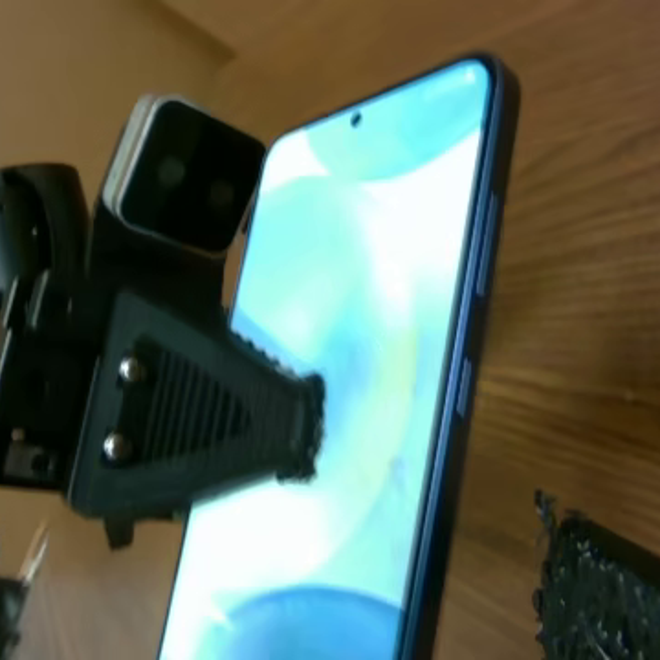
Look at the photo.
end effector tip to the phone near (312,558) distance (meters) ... 0.020
